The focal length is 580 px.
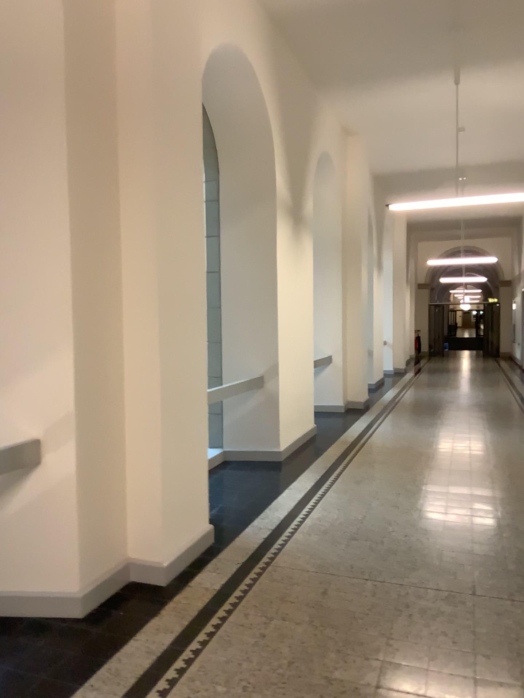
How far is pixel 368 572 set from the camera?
3553 millimetres

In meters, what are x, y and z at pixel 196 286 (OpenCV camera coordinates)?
(-0.44, -0.40, 3.79)

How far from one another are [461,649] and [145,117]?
324 cm

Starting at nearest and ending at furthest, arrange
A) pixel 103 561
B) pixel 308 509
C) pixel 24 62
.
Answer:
pixel 24 62 → pixel 103 561 → pixel 308 509

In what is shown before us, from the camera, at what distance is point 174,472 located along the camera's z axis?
3547 millimetres

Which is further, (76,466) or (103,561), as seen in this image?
(103,561)

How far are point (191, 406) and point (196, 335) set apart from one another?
47 centimetres

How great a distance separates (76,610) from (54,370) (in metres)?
1.29

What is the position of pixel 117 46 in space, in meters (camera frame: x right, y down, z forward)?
(-0.83, -1.72, 3.32)

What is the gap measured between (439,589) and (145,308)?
7.72ft

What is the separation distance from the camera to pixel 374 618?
3.00 m

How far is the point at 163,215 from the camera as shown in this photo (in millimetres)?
3387

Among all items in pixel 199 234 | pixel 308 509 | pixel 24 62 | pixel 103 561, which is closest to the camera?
pixel 24 62

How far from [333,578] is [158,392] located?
153 centimetres

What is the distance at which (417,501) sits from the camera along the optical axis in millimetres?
4836

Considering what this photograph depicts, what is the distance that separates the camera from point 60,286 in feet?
10.0

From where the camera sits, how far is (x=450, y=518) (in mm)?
4480

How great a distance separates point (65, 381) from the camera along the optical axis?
3062mm

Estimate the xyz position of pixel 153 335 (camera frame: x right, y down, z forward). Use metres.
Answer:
(-0.65, -0.07, 3.40)

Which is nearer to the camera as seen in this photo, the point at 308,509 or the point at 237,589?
the point at 237,589

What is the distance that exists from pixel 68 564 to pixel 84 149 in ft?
7.34

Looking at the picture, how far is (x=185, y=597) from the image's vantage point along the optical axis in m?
3.26

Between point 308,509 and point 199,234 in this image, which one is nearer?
point 199,234
